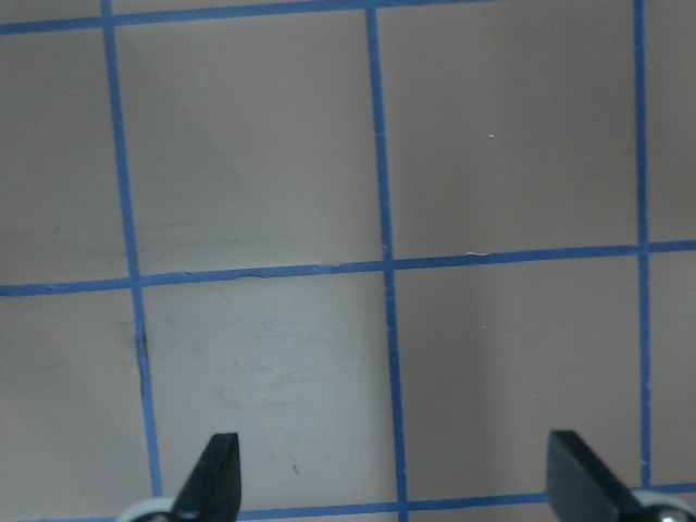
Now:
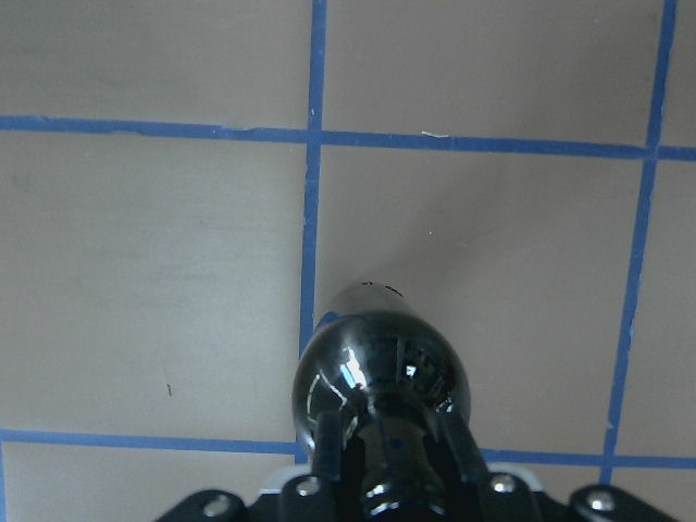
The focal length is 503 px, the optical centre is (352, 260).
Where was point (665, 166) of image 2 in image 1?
[655, 258]
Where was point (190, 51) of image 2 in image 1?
[293, 215]
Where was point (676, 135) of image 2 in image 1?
[661, 233]
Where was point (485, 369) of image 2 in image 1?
[539, 426]
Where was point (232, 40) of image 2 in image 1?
[322, 204]
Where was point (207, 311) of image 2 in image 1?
[319, 405]
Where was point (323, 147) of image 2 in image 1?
[396, 272]
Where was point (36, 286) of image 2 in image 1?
[187, 399]
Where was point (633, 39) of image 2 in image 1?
[617, 169]
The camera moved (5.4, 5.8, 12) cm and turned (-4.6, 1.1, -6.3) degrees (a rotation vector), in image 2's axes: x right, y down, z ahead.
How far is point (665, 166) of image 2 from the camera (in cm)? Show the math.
Same point in image 1: (655, 258)
Lens distortion: small
With the camera's turn undone = (655, 258) rotated by (4.6, -1.1, 6.3) degrees = (643, 250)
Disparity in y = 250 - 166 = 84 px
Pixels from centre = 250 - 260 = -10 px
Depth = (focal length · move down - pixels from centre · move ahead) / disparity = (503 · 5.8 - (-10) · 12) / 84 = (2917.4 - (-120)) / 84 = 3037.4 / 84 = 36.2 cm
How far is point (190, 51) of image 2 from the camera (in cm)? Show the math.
Same point in image 1: (293, 215)
Lens distortion: small
With the camera's turn undone = (293, 215) rotated by (4.6, -1.1, 6.3) degrees = (290, 167)
Disparity in y = 167 - 51 = 116 px
Pixels from centre = 167 - 260 = -93 px
Depth = (focal length · move down - pixels from centre · move ahead) / disparity = (503 · 5.8 - (-93) · 12) / 116 = (2917.4 - (-1116)) / 116 = 4033.4 / 116 = 34.8 cm
